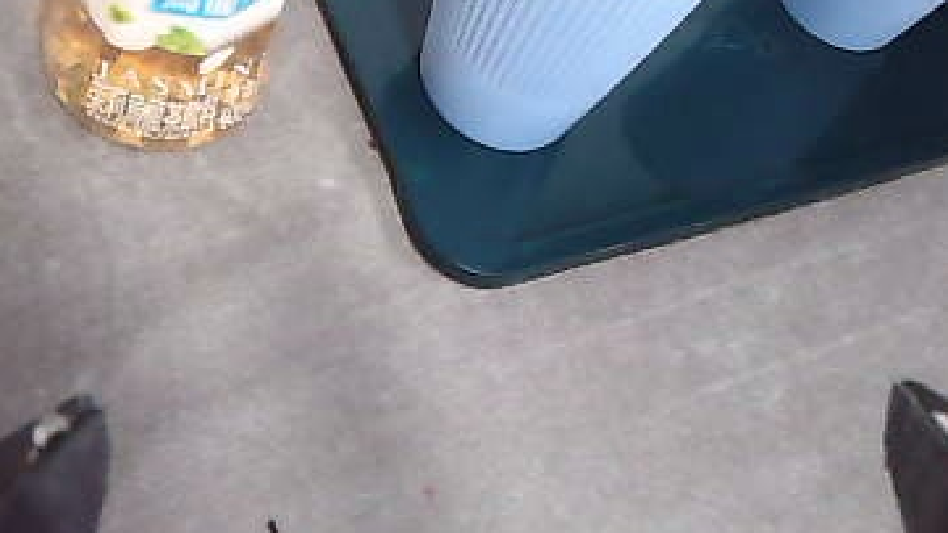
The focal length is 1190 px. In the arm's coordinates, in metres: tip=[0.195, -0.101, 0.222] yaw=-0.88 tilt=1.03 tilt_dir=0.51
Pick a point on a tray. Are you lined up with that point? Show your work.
Tray: at (747, 122)
Where the gripper would land, going straight down: below the image
Offset right in the image ≈ 0.145 m
Offset up in the image ≈ 0.210 m
Image right, in the arm's axes = (cos(yaw), sin(yaw)) = (cos(-0.88), sin(-0.88)) = (0.637, -0.771)
Image up, in the arm's axes = (-sin(yaw), cos(yaw)) = (0.771, 0.637)
Move = offset right × image right + offset up × image up = 0.145 × (0.637, -0.771) + 0.210 × (0.771, 0.637) = (0.254, 0.022) m
Target = tip + move = (0.195, -0.101) + (0.254, 0.022) = (0.449, -0.079) m
Distance to move = √(0.254² + 0.022²) = 0.255 m
Lined up (within 0.02 m)? 0.255 ≥ 0.02, so no
